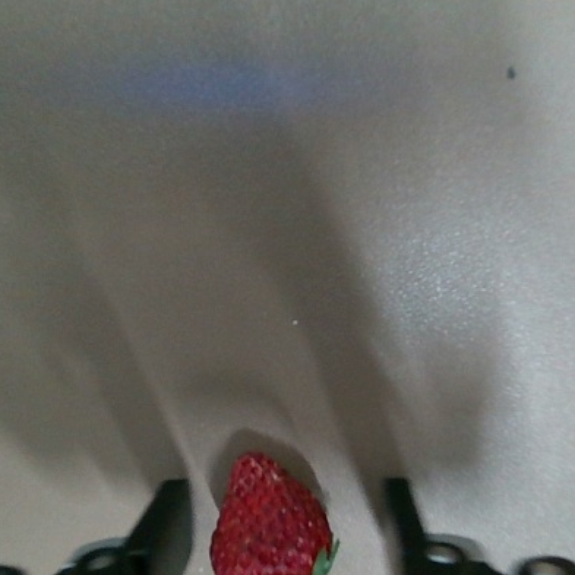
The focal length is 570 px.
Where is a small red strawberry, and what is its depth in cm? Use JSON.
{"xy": [272, 546], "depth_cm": 13.2}
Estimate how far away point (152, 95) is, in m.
0.13
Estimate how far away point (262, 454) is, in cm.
14.8
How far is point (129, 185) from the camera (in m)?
0.13
